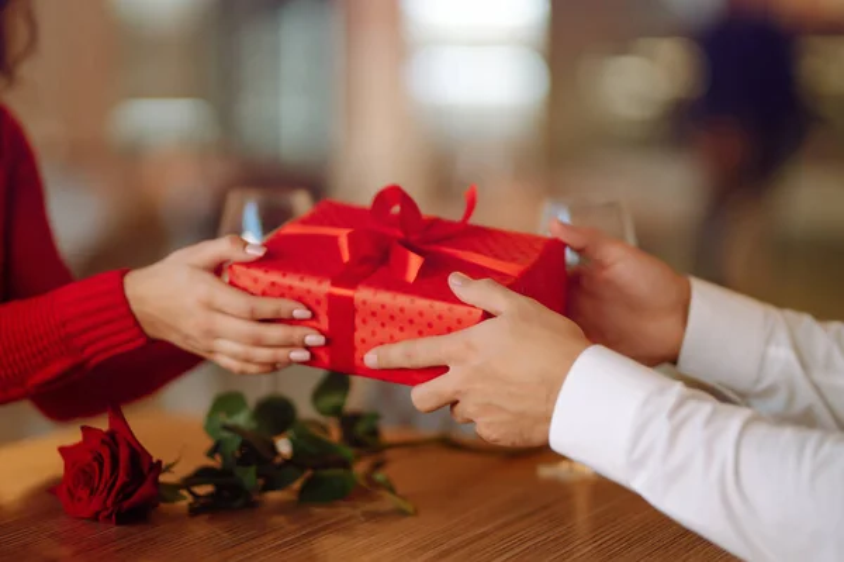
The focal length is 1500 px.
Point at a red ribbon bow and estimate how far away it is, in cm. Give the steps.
Position in the image: (390, 251)
Endpoints: (328, 296), (474, 195)
Size in pixels = √((474 - 328)² + (296 - 195)²) = 178 px
Physical size ≈ 14.6 cm
Depth = focal length · physical size / size in pixels = 1500 · 14.6 / 178 = 123.0 cm
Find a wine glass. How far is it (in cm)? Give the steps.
Position in the image: (255, 230)
Endpoints: (251, 393), (263, 188)
Size in pixels = √((263 - 251)² + (393 - 188)²) = 205 px
Physical size ≈ 18.9 cm
Depth = focal length · physical size / size in pixels = 1500 · 18.9 / 205 = 138.3 cm
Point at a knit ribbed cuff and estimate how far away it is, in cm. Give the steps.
Position in the image: (99, 317)
Endpoints: (79, 282), (120, 352)
Size in pixels = √((120 - 79)² + (352 - 282)²) = 81 px
Physical size ≈ 7.2 cm
Depth = focal length · physical size / size in pixels = 1500 · 7.2 / 81 = 133.3 cm
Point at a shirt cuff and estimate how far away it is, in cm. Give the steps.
Position in the image: (602, 410)
Endpoints: (585, 464), (622, 355)
Size in pixels = √((622 - 585)² + (464 - 355)²) = 115 px
Physical size ≈ 8.6 cm
Depth = focal length · physical size / size in pixels = 1500 · 8.6 / 115 = 112.2 cm
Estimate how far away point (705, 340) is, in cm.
140.3
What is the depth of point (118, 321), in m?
1.329
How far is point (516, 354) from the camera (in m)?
1.151
